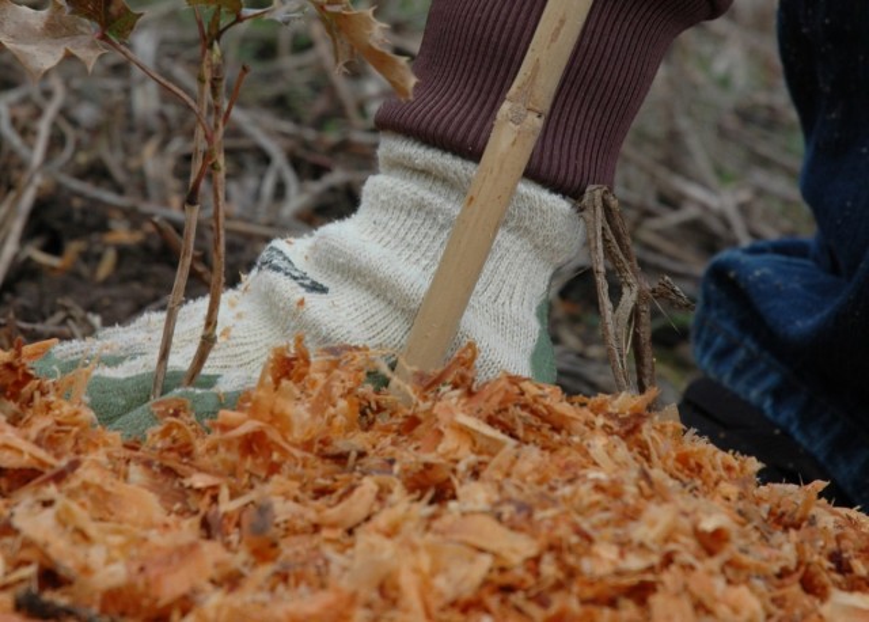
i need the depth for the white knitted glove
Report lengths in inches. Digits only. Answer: 22.9
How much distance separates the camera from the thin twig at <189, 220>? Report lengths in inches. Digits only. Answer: 20.6
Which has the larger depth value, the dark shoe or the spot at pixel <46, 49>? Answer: dark shoe
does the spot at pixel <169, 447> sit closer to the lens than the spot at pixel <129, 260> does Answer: Yes
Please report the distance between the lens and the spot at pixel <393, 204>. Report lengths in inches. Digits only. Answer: 23.6
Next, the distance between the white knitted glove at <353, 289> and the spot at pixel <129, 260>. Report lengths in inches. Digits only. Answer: 14.9
